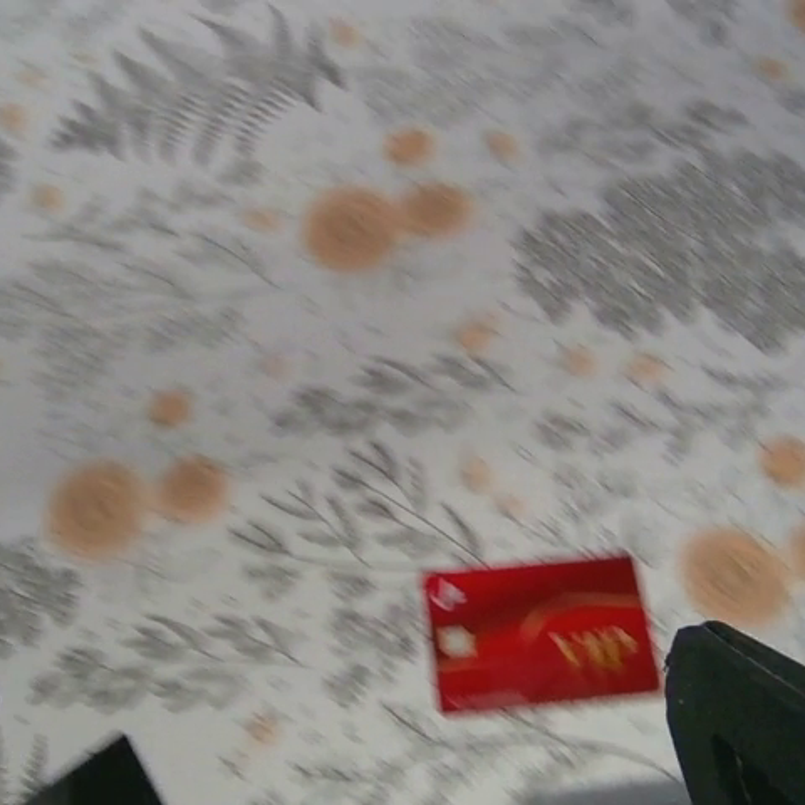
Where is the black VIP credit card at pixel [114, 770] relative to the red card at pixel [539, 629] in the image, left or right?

left

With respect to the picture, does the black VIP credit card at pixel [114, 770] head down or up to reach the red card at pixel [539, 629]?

up

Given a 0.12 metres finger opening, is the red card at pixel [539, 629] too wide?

no

